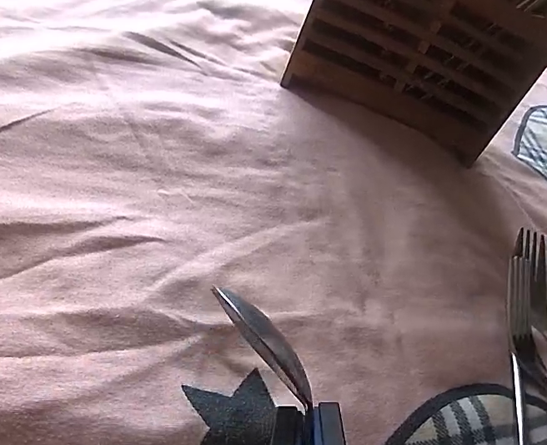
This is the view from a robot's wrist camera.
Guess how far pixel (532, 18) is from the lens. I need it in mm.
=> around 256 millimeters
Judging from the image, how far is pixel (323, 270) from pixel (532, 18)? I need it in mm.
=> around 195 millimeters
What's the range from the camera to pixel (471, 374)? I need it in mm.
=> around 200 millimeters
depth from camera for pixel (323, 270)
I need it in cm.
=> around 21.4 centimeters
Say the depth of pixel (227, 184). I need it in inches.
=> around 9.1 inches
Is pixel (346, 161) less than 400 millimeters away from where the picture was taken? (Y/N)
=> Y
